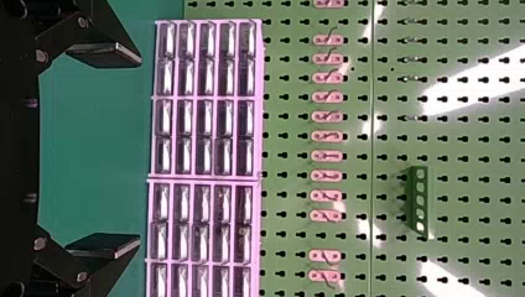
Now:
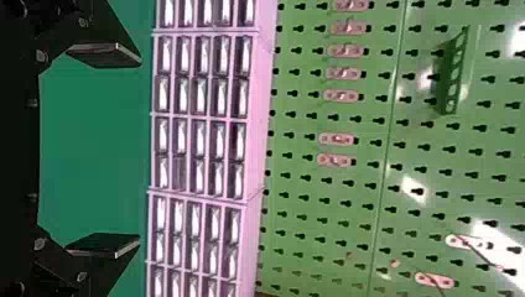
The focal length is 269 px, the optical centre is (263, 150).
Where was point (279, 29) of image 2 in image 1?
[264, 152]
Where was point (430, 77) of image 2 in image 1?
[398, 197]
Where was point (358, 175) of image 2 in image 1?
[348, 287]
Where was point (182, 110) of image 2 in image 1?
[182, 257]
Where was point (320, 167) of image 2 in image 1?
[312, 283]
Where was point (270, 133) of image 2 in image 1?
[261, 250]
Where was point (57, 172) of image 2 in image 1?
out of view
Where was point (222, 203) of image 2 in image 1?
out of view
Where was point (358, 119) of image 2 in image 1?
[342, 234]
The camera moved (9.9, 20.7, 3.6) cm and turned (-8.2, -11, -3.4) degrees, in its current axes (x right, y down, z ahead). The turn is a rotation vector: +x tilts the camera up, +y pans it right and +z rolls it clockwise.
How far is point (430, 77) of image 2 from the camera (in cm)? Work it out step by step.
Same point in image 1: (398, 197)
Lens distortion: small
Without the rotation = (398, 197) rotated by (8.2, 11, 3.4) degrees = (465, 172)
Shift in y = 172 − 77 = 95 px
Pixels from centre = 172 − 150 = 22 px
Depth = (focal length × move down − pixels from centre × move ahead) / shift = (269 × 20.7 − 22 × 3.6) / 95 = (5568.3 − 79.2) / 95 = 5489.1 / 95 = 57.8 cm
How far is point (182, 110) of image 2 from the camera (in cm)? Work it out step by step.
Same point in image 1: (182, 257)
Lens distortion: small
Without the rotation = (182, 257) rotated by (8.2, 11, 3.4) degrees = (234, 208)
Shift in y = 208 − 110 = 98 px
Pixels from centre = 208 − 150 = 58 px
Depth = (focal length × move down − pixels from centre × move ahead) / shift = (269 × 20.7 − 58 × 3.6) / 98 = (5568.3 − 208.8) / 98 = 5359.5 / 98 = 54.7 cm
